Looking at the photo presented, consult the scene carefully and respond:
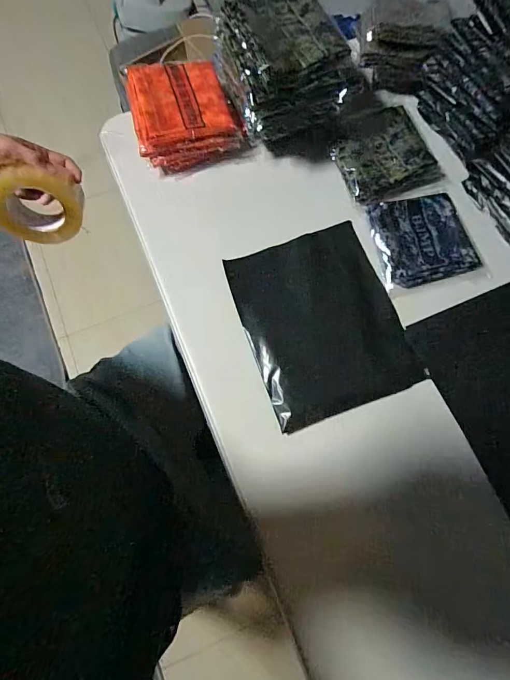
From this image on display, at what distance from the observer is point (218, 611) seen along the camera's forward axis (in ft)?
3.308

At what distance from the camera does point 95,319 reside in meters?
1.278

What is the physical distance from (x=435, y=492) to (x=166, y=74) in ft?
2.125

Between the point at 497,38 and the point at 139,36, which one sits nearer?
the point at 497,38

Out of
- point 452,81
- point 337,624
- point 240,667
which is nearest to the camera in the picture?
point 337,624

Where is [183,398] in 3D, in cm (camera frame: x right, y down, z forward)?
(-11.9, 9.8, 61.3)

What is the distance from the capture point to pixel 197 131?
0.498 meters

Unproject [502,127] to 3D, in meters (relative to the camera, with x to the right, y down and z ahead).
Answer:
(0.301, -0.258, 0.445)

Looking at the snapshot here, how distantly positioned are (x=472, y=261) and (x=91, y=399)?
0.601 m

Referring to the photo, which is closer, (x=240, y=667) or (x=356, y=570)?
(x=356, y=570)

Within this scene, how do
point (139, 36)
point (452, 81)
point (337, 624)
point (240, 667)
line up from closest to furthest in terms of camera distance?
point (337, 624) → point (452, 81) → point (240, 667) → point (139, 36)

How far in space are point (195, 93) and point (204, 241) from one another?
0.849ft

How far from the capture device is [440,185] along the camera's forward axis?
0.529m

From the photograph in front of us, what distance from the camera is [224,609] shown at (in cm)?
100.8

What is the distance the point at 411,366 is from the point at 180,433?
1.157 ft

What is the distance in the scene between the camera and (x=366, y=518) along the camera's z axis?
0.451 meters

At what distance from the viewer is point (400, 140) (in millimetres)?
521

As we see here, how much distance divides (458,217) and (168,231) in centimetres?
50.8

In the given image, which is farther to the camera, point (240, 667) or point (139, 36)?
point (139, 36)

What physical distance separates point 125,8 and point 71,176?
109.8cm

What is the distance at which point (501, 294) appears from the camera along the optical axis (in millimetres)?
490

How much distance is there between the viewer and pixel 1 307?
50.75 inches

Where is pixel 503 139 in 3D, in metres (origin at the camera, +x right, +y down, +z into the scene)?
(0.306, -0.247, 0.451)
